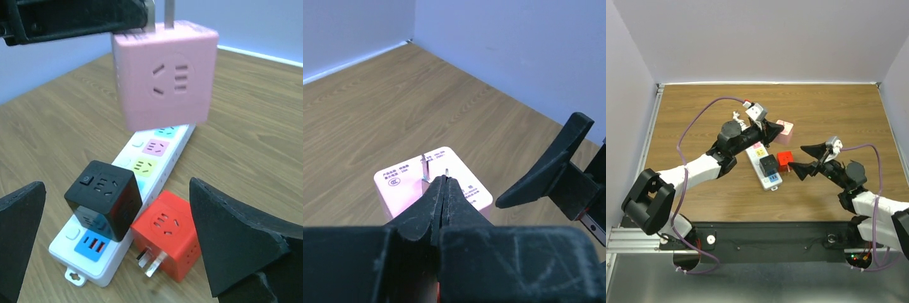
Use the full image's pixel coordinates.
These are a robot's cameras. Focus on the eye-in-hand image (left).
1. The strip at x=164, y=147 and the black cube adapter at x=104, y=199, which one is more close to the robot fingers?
The black cube adapter.
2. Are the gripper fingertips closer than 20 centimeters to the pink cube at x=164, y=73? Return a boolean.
True
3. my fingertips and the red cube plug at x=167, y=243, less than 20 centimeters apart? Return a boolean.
True
